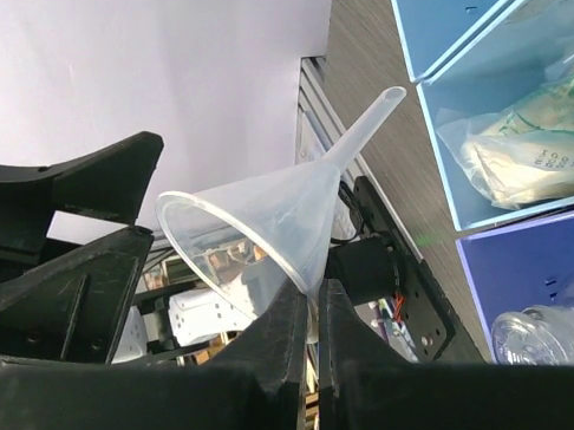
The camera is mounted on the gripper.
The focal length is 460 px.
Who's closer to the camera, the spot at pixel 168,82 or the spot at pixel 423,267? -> The spot at pixel 423,267 is nearer the lens.
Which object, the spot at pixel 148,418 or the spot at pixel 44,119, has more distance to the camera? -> the spot at pixel 44,119
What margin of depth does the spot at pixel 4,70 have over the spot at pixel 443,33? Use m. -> Around 0.305 meters, I think.
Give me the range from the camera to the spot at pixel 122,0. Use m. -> The camera is 0.509 meters from the spot at pixel 122,0.
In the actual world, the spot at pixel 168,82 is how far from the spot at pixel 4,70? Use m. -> My estimate is 0.173 meters.
